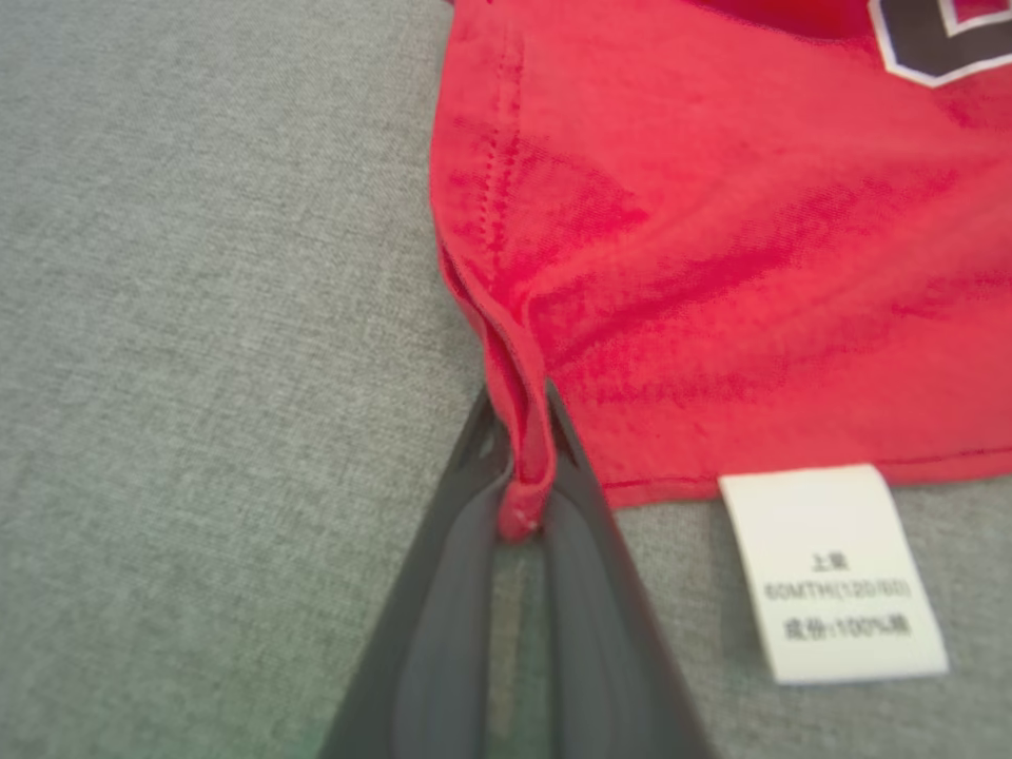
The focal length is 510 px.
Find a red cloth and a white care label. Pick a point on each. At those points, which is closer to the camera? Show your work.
Red cloth: pixel (819, 256), depth ≈ 11.5 cm
White care label: pixel (847, 623), depth ≈ 7.5 cm
Depths: 7.5 < 11.5
Closer: white care label
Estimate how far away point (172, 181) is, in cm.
12.0
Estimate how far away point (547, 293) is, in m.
0.103
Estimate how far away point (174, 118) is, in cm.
13.2
